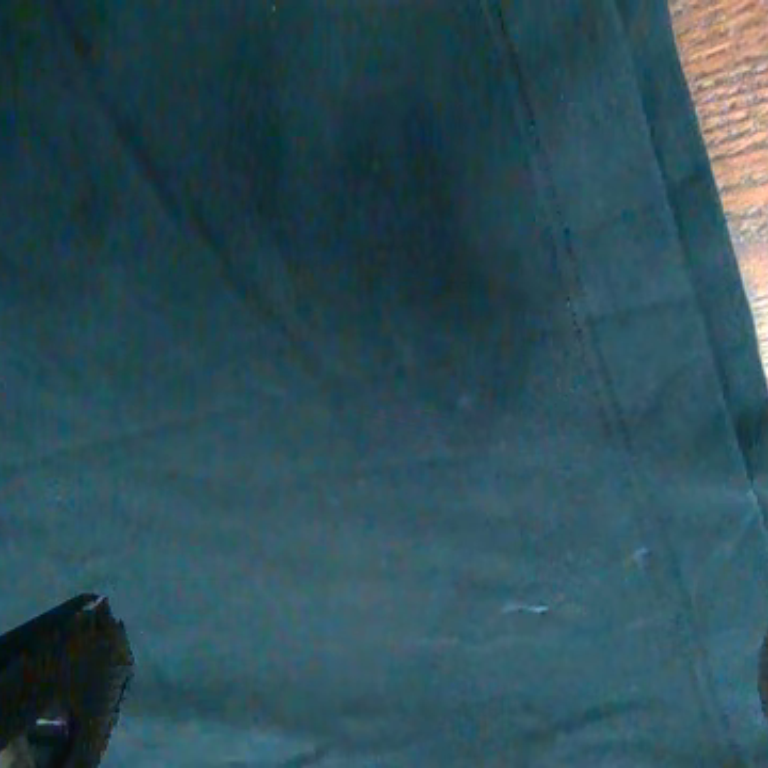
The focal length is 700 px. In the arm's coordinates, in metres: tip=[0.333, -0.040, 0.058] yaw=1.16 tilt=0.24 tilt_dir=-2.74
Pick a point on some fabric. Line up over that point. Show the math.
Fabric: pixel (263, 350)
Where the gripper would land: (497, 461)
Gap right in the picture ≈ -0.056 m
Gap up in the picture ≈ 0.023 m
Picture right, in the arm's axes = (cos(yaw), sin(yaw)) = (cos(1.16), sin(1.16)) = (0.399, 0.917)
Picture up, in the arm's axes = (-sin(yaw), cos(yaw)) = (-0.917, 0.399)
Move = gap right × picture right + gap up × picture up = -0.056 × (0.399, 0.917) + 0.023 × (-0.917, 0.399) = (-0.043, -0.042) m
Goal = tip + move = (0.333, -0.040) + (-0.043, -0.042) = (0.290, -0.082) m
Distance to move = √((-0.043)² + (-0.042)²) = 0.060 m
Already lined up (within 0.02 m)? 0.060 ≥ 0.02, so no
